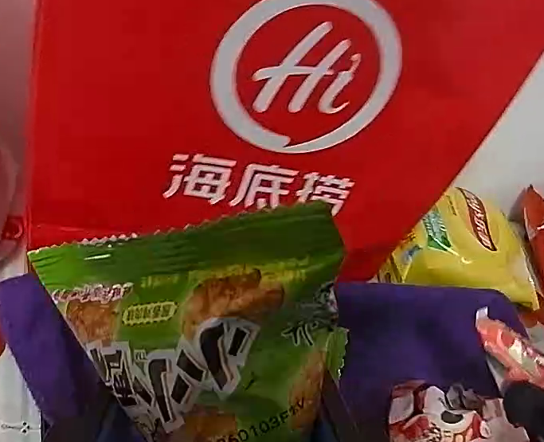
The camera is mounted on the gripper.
The camera sees the point at (195, 91) at a depth of 19 centimetres.
A straight line from the point at (232, 359) to the point at (338, 200) would be 18 centimetres long.
From the viewpoint of this photo, the point at (85, 120) is 19 centimetres away.
The point at (338, 200) is at a depth of 26 centimetres.
Of the point at (502, 416) and the point at (232, 359), the more remote from the camera is the point at (502, 416).
Seen from the camera, of the point at (294, 236) and the point at (336, 30) the further one is the point at (336, 30).
The estimated distance from the point at (336, 30) to the point at (85, 120) is 11 centimetres.
